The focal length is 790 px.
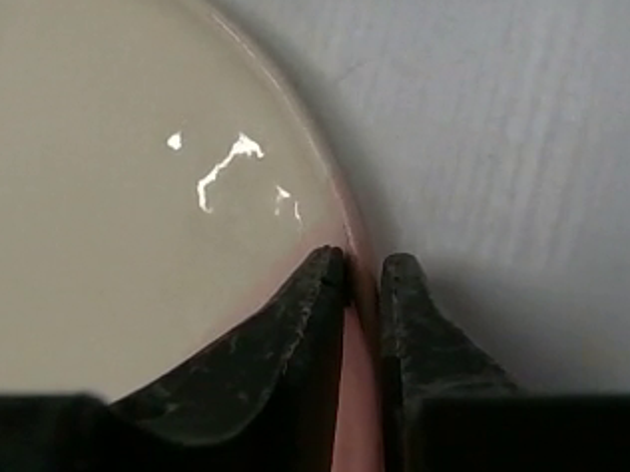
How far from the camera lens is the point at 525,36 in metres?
0.15

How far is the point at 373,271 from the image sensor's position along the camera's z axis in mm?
159

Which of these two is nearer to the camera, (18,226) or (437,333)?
(437,333)

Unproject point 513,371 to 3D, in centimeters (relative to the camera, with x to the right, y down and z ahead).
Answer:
(3.8, 2.6, 14.8)

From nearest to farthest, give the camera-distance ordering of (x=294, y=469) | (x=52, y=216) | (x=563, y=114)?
(x=294, y=469)
(x=563, y=114)
(x=52, y=216)

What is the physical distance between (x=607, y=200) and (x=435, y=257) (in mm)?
35

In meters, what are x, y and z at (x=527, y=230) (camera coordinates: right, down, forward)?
(0.041, -0.001, 0.146)

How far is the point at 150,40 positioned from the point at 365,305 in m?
0.08

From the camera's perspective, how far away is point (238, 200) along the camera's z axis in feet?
0.56

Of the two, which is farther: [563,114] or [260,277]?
[260,277]

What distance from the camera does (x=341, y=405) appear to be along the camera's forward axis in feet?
0.54

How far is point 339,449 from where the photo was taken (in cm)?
16.5

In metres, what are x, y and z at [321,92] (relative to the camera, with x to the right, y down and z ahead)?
(0.002, -0.030, 0.165)

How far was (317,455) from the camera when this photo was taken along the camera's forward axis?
114 millimetres

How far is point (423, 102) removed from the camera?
15.5 cm

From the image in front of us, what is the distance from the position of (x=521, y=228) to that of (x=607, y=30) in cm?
4.0

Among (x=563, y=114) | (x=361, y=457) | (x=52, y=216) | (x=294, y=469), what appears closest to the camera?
(x=294, y=469)

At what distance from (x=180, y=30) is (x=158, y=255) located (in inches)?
1.99

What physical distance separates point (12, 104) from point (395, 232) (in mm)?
102

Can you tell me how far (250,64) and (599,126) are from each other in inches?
2.93

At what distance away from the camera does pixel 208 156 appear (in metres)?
0.17

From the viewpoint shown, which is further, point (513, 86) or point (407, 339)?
point (513, 86)

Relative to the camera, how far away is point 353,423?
0.17 m
